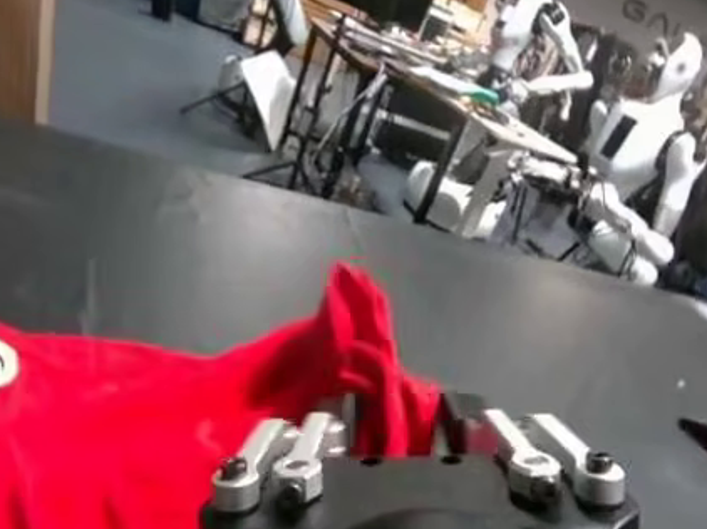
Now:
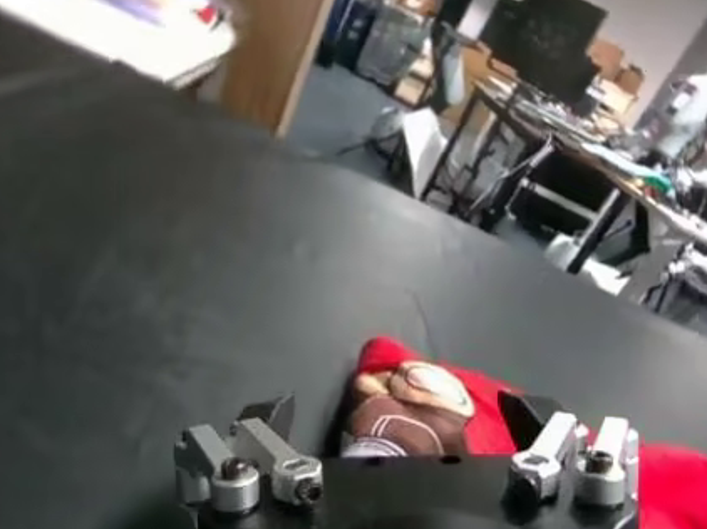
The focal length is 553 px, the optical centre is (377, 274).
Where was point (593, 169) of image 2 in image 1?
[427, 92]
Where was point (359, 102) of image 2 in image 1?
[203, 53]
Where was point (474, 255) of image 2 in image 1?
[202, 200]
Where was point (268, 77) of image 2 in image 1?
[14, 38]
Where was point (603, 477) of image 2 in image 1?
on the gripper
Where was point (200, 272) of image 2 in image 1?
out of view
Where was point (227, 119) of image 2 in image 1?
out of view
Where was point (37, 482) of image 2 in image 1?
out of view
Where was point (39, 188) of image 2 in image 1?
out of view
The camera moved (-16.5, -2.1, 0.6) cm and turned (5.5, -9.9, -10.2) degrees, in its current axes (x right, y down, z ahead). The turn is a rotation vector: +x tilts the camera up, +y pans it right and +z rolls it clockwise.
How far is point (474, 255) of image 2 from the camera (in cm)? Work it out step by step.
In image 1: (202, 200)
Lens distortion: small
With the camera's turn undone = (202, 200) rotated by (-5.5, 9.9, 10.2) degrees = (314, 235)
Shift in x = 314 - 474 = -160 px
Pixels from centre = 314 - 377 = -63 px
Depth = (focal length × move right - pixels from centre × move ahead) / shift = (553 × (-16.5) - (-63) × 0.6) / (-160) = (-9124.5 - (-37.8)) / (-160) = -9086.7 / (-160) = 56.8 cm
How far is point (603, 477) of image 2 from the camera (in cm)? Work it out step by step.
In image 1: it moves with the camera, so can't triangulate
Depth by eye ≈ 15.9 cm
